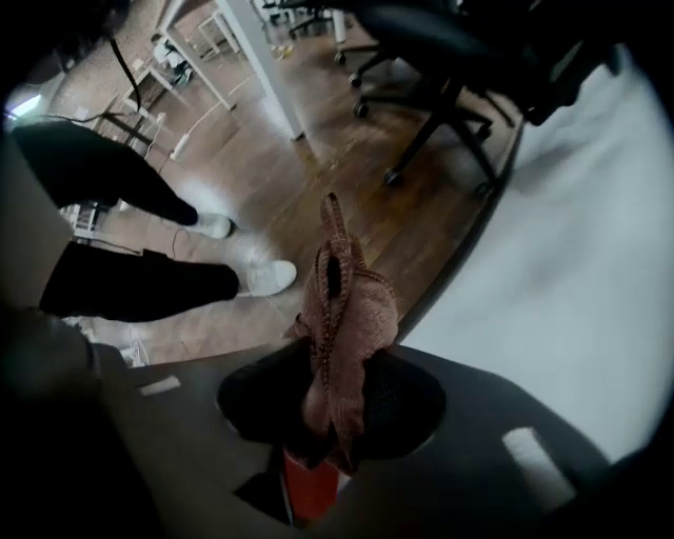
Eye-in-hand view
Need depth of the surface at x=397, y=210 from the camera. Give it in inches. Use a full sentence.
The surface at x=397, y=210 sits 19.0 in from the camera.
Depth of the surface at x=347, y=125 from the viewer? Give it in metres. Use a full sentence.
Along the camera's viewing axis, the surface at x=347, y=125 is 0.512 m out.
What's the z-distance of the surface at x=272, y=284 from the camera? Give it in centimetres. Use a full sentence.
The surface at x=272, y=284 has a depth from the camera of 53.7 cm.
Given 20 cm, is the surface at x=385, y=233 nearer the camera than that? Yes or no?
No
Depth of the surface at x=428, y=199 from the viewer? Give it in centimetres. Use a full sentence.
From the viewpoint of this photo, the surface at x=428, y=199 is 46.6 cm away.
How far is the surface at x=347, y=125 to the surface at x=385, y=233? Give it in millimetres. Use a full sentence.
The vector from the surface at x=347, y=125 to the surface at x=385, y=233 has a length of 473 mm.
